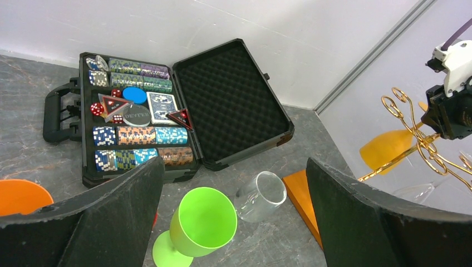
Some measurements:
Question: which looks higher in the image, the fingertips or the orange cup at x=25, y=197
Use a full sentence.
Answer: The fingertips are higher in the image.

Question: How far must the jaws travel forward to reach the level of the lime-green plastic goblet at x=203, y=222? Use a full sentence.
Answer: Along the gripper's pointing direction, the lime-green plastic goblet at x=203, y=222 lies ahead of the fingertips by 5.3 cm.

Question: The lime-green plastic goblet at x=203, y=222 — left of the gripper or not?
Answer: yes

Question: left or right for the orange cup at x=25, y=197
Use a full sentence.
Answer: To center on the orange cup at x=25, y=197, the arm must translate left.

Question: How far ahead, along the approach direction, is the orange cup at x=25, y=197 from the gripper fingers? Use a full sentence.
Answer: Counting only the direction the gripper points, the orange cup at x=25, y=197 is ahead of the jaw tips by 2.6 cm.

